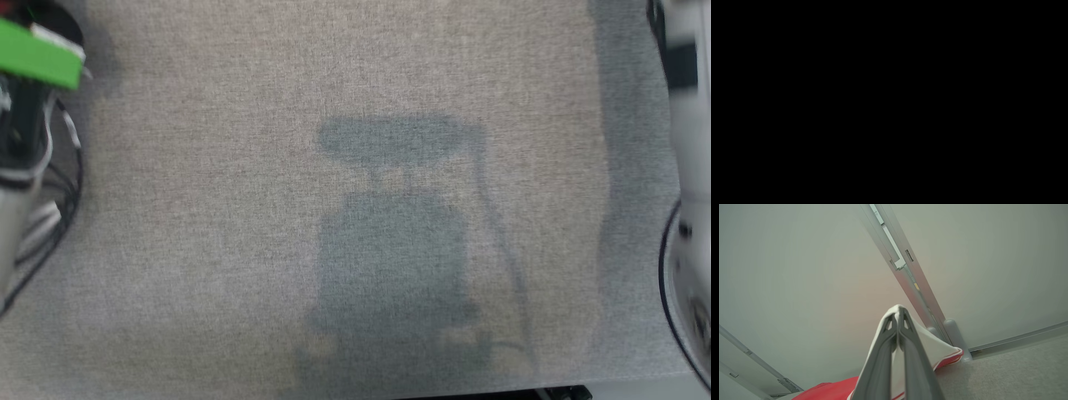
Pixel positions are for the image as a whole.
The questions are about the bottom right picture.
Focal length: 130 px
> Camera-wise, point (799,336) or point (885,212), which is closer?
Point (885,212).
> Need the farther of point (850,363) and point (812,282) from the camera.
Point (850,363).
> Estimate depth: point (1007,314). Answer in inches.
15.0 in.
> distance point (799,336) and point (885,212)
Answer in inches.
23.9 in.
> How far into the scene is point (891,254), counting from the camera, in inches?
14.4 in.
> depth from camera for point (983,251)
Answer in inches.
12.6 in.
